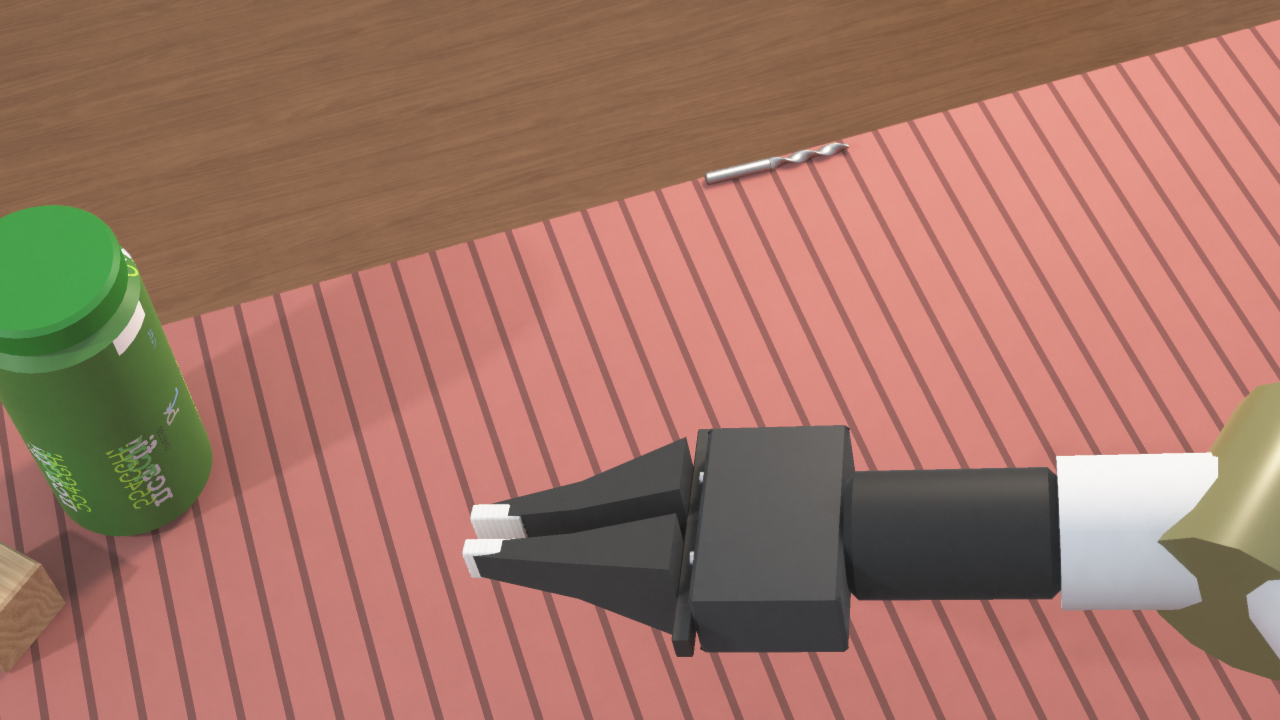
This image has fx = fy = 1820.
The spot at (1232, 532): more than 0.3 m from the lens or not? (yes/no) Yes.
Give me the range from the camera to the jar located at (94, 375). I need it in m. 0.673 m.
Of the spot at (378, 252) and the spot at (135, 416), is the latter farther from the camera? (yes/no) No.
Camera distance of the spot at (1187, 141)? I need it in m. 0.873 m.
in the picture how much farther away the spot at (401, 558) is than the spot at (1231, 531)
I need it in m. 0.209 m.
